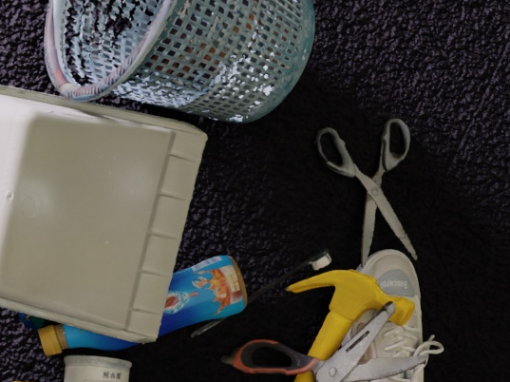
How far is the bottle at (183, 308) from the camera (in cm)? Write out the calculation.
Endpoints: (42, 347), (243, 279)
True size ≈ 22.3 cm
Apparent size = √((243 − 42)² + (347 − 279)²) = 212 px
Focal length ≈ 870 px
Depth = focal length × true size / apparent size = 870 × 22.3 / 212 = 91.5 cm
